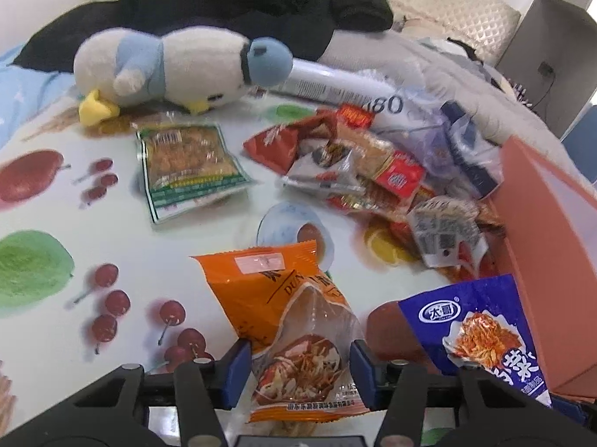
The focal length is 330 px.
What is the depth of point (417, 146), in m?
0.389
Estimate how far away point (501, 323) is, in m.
0.197
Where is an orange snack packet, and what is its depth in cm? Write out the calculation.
Location: (276, 299)
Edge pixels: (262, 247), (321, 422)
Size in the image = √((321 - 262)² + (422 - 247)²) = 185 px
True size ≈ 8.7 cm
Depth = focal length × true size / size in the image = 330 × 8.7 / 185 = 15.5 cm
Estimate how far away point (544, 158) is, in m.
0.368
